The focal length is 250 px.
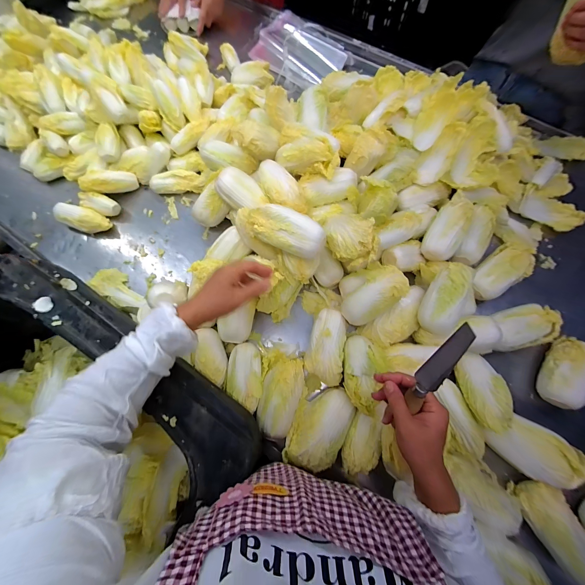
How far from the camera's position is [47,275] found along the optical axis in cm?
44.6

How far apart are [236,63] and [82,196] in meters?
0.571

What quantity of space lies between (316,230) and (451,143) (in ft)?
1.262

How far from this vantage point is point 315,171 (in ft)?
1.745

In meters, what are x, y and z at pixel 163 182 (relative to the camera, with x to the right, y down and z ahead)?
(-0.323, -0.275, 0.630)

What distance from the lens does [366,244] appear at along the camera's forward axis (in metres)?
0.448

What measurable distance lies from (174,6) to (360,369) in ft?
3.856

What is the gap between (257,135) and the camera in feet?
1.719

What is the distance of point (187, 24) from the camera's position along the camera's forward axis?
0.801 m

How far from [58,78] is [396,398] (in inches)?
42.32

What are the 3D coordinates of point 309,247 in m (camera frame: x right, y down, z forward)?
(0.029, -0.079, 0.436)

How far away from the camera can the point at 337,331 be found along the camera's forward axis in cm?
48.6

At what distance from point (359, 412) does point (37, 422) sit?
43.2 cm

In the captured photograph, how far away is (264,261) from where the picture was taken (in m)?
0.465

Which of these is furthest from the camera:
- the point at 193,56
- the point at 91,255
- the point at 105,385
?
the point at 193,56

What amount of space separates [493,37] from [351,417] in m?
1.165

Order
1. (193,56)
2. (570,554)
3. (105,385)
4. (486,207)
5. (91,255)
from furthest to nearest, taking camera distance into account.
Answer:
1. (193,56)
2. (91,255)
3. (486,207)
4. (570,554)
5. (105,385)

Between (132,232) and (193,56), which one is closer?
(132,232)

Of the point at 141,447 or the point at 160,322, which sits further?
the point at 141,447

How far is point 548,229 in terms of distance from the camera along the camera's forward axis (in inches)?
22.18

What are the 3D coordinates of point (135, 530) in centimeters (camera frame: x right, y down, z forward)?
(-21.8, 33.0, 34.8)

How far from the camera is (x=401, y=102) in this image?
560mm

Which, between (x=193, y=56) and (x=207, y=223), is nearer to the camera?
(x=207, y=223)
